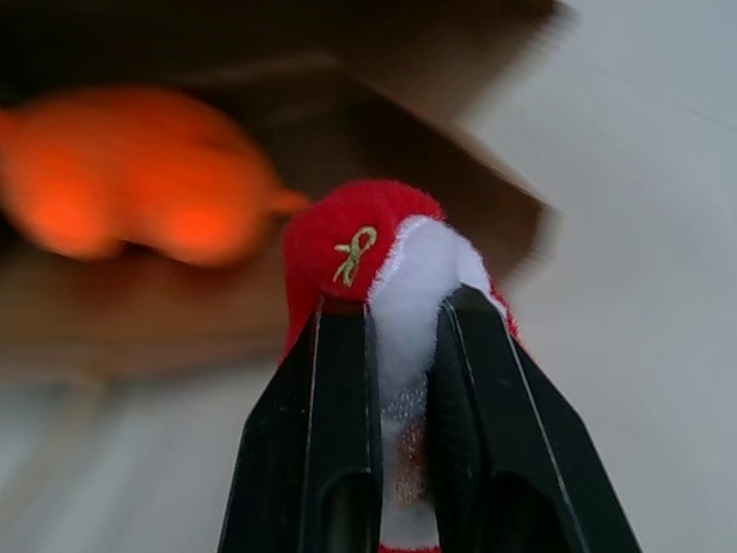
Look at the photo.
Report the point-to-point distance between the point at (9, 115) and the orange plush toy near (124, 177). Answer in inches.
1.7in.
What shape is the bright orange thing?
Rounded and lumpy, with bulging lobes
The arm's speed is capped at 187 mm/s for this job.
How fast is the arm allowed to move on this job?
The arm may move at up to 187 mm/s.
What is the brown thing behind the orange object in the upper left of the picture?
An open brown box
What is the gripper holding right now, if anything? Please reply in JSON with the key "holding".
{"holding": "red-and-white plush toy"}
